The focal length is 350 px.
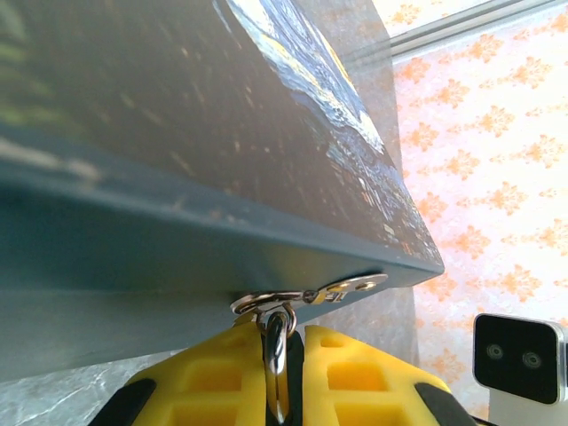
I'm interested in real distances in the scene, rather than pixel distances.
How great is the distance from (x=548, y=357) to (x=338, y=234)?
187mm

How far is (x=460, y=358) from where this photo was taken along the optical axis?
59.5 centimetres

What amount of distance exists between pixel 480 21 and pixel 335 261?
2.469 feet

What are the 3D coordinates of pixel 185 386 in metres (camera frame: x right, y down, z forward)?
(-0.017, 0.032, 0.064)

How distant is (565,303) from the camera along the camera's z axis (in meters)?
0.54

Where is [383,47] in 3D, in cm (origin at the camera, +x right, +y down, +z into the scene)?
(18.6, -29.7, 61.9)

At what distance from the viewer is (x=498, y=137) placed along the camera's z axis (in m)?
0.61

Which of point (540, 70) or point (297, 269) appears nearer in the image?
point (297, 269)

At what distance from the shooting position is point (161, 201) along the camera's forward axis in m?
0.04

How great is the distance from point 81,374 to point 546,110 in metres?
0.73

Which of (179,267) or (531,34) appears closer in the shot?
(179,267)

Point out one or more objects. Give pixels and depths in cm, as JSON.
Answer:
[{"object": "metal hasp", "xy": [306, 294], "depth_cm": 8.5}]

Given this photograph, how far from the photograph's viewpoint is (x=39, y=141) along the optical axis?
3.1 cm

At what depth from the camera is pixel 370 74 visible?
516 mm

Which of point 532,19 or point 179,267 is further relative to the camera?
point 532,19

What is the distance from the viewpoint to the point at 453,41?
66.7 centimetres

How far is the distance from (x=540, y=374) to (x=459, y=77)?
62.1cm

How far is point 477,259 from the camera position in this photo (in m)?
0.61
